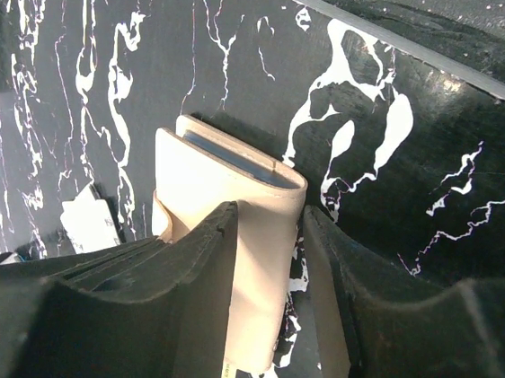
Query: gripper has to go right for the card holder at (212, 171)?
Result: no
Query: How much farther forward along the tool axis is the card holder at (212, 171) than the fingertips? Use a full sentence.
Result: For the fingertips to be even with the card holder at (212, 171), the arm must advance 1.5cm.
